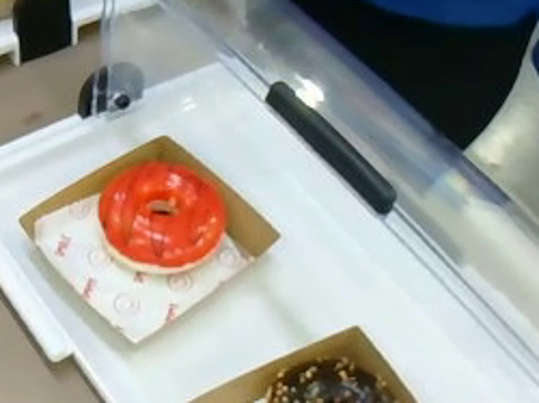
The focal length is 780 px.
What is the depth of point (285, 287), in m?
0.571
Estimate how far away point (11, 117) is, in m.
0.629
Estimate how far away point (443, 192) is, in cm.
39.7
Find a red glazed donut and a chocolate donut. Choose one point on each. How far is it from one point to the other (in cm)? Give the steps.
Red glazed donut: pixel (162, 214), depth: about 55.1 cm
Chocolate donut: pixel (311, 395), depth: about 49.2 cm
Difference across the image: about 15.6 cm
Depth difference = 55.1 - 49.2 = 5.9 cm
Distance = sqrt(difference across the image^2 + depth difference^2) = sqrt(15.6^2 + 5.9^2) = 16.7 cm
